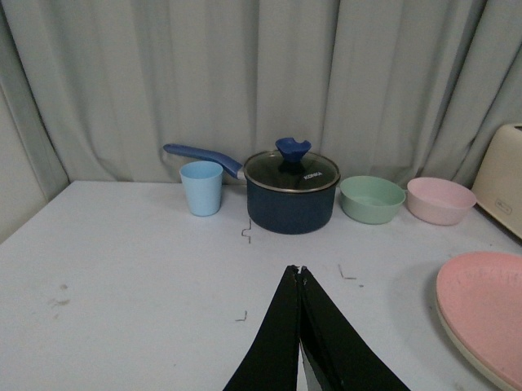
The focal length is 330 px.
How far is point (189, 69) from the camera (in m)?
0.554
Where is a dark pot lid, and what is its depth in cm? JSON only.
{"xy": [325, 171], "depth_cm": 56.5}
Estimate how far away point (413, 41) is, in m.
0.533
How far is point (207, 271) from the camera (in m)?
0.488
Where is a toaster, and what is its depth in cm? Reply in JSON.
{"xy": [497, 186], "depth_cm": 59.1}
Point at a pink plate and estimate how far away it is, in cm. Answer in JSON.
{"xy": [479, 284], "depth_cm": 45.0}
